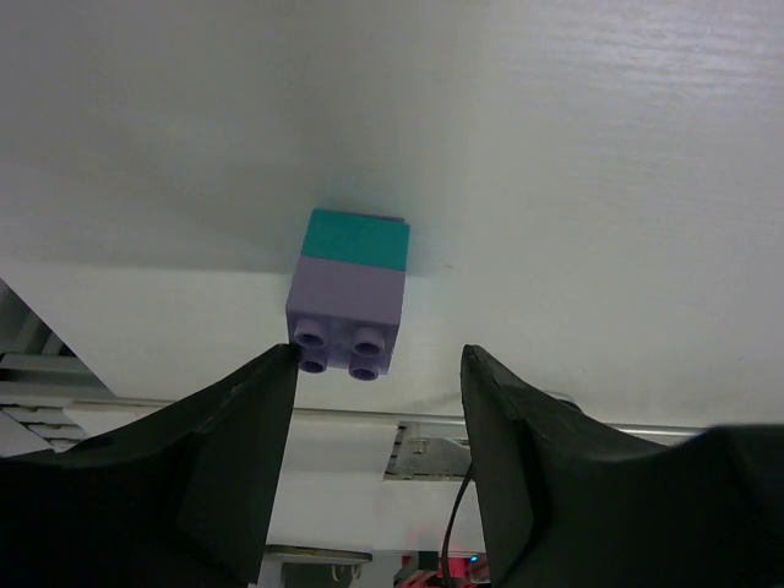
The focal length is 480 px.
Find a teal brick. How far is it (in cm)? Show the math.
Location: (363, 239)
Edges: (308, 231), (406, 246)
Span in pixels = √((406 - 308)² + (246 - 231)²) = 99 px
Real span ≈ 3.1 cm
Depth = focal length · real span / span in pixels = 480 · 3.1 / 99 = 15.0 cm
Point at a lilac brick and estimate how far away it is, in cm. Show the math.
Location: (344, 306)
Edges: (287, 311), (398, 327)
Span in pixels = √((398 - 287)² + (327 - 311)²) = 112 px
Real span ≈ 3.1 cm
Depth = focal length · real span / span in pixels = 480 · 3.1 / 112 = 13.3 cm
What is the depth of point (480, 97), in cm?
12.1
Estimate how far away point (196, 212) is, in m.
0.158
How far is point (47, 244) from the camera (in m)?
0.173
